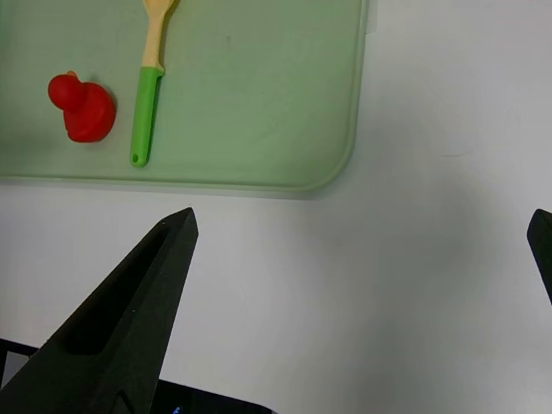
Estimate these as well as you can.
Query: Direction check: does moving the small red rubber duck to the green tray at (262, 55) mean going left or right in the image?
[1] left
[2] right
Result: [2]
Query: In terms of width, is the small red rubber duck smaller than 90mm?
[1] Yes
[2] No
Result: [1]
